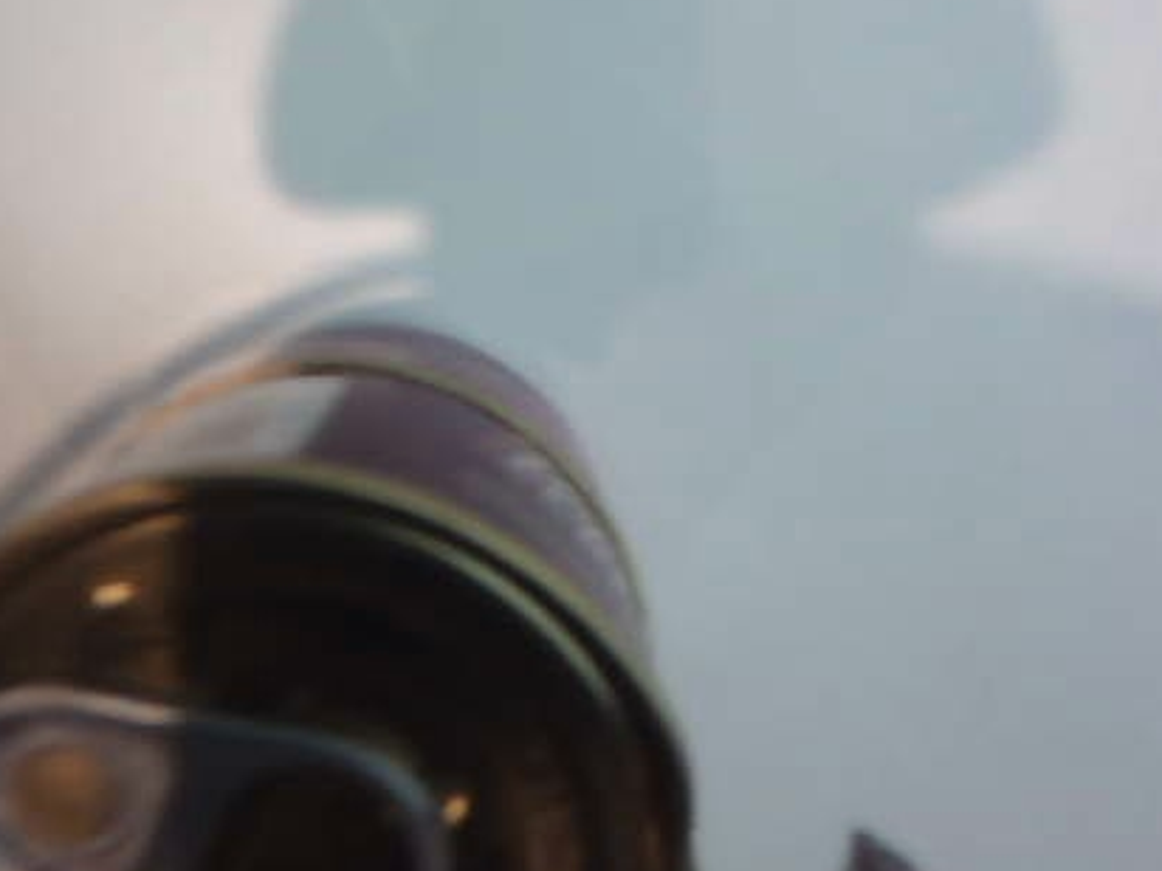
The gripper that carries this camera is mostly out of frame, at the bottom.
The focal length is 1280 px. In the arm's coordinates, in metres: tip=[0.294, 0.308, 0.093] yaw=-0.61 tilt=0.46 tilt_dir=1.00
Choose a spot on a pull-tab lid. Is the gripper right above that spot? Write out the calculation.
Pull-tab lid: at (167, 838)
Going straight down, the gripper lands at: (330, 855)
Offset right in the picture ≈ -0.008 m
Offset up in the picture ≈ 0.008 m
Picture right, in the arm's axes = (cos(yaw), sin(yaw)) = (cos(-0.61), sin(-0.61)) = (0.820, -0.573)
Picture up, in the arm's axes = (-sin(yaw), cos(yaw)) = (0.573, 0.820)
Move = offset right * picture right + offset up * picture up = -0.008 * (0.820, -0.573) + 0.008 * (0.573, 0.820) = (-0.002, 0.011) m
Target = tip + move = (0.294, 0.308) + (-0.002, 0.011) = (0.292, 0.319) m
Length of the move = sqrt((-0.002)^2 + 0.011^2) = 0.011 m
Lined up (within 0.02 m)? 0.011 < 0.02, so yes
